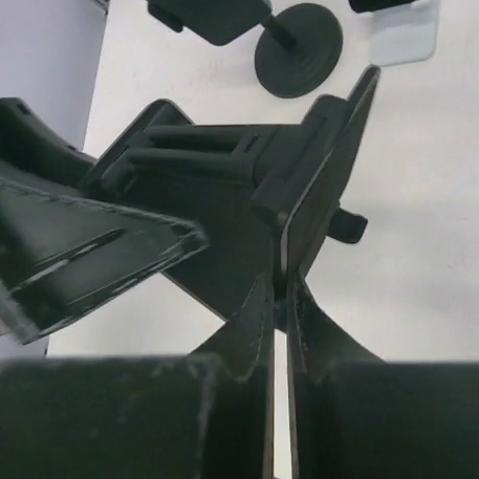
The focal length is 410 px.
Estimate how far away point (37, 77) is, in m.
0.680
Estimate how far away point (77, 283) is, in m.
0.172
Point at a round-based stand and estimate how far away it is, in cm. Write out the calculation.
Location: (299, 47)
Edge pixels: (258, 77), (339, 23)
Span in the image = √((339 − 258)² + (77 − 23)²) = 97 px
Actual span ≈ 11.0 cm
Distance from the camera = focal length × actual span ÷ span in the image = 410 × 11.0 ÷ 97 = 46.5 cm
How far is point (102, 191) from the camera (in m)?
0.170
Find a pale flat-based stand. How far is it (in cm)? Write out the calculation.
Location: (404, 28)
Edge pixels: (373, 17), (437, 24)
Span in the image = √((437 − 373)² + (24 − 17)²) = 64 px
Actual span ≈ 6.8 cm
Distance from the camera = focal length × actual span ÷ span in the image = 410 × 6.8 ÷ 64 = 43.6 cm
